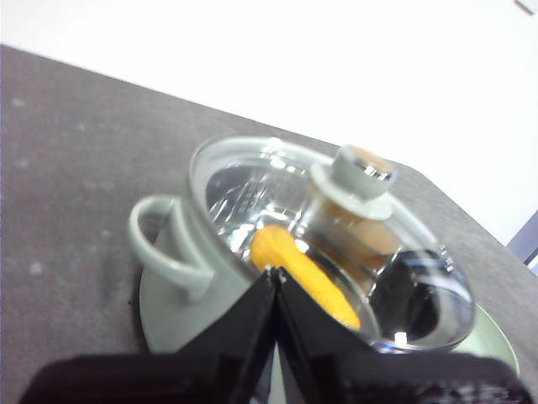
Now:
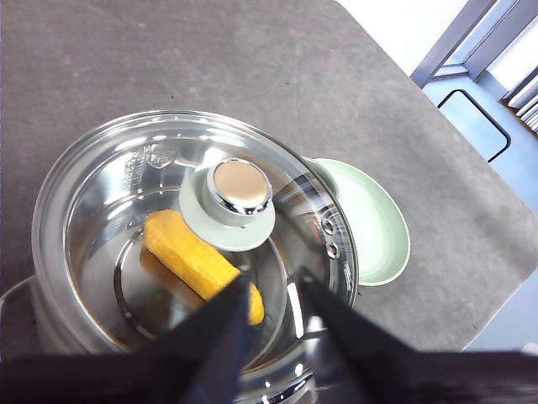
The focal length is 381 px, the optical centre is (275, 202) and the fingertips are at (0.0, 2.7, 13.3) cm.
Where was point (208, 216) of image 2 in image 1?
[338, 185]
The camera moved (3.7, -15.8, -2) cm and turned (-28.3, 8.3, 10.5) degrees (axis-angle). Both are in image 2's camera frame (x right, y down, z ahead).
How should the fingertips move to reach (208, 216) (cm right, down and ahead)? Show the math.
Same point in image 1: (338, 185)
Lens distortion: small
Without the rotation = (338, 185) rotated by (28.3, -8.3, -10.5) degrees = (263, -31)
Disparity in y = -31 - 216 = -247 px
Pixels from centre = -31 - 202 = -233 px
Depth = (focal length * move down - pixels from centre * move ahead) / disparity = (381 * (-15.8) - (-233) * (-2)) / (-247) = (-6019.8 - 466) / (-247) = -6485.8 / (-247) = 26.3 cm
Right of the camera = (x - centre x) * depth / focal length = (208 - 275) * 26.3 / 381 = -4.6 cm
Down from the camera = (y - centre y) * depth / focal length = (216 - 202) * 26.3 / 381 = 1.0 cm
From the fingertips = (right, down, depth) - fingertips = (-4.6, 1.0, 26.3) - (0.0, 2.7, 13.3) = (-4.6, -1.7, 13.0) cm
Is that point where the fingertips would close? no
